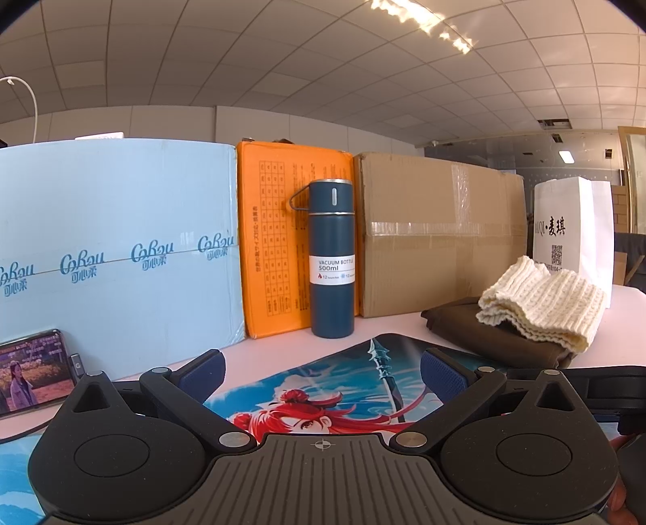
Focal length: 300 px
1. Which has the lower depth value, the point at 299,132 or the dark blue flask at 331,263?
The dark blue flask at 331,263.
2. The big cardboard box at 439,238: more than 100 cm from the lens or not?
No.
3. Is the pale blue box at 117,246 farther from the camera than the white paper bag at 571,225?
No.
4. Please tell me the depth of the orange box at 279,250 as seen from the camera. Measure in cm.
44.2 cm.
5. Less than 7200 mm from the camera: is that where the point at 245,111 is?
Yes.
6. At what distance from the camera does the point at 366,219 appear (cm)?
48.3 cm.
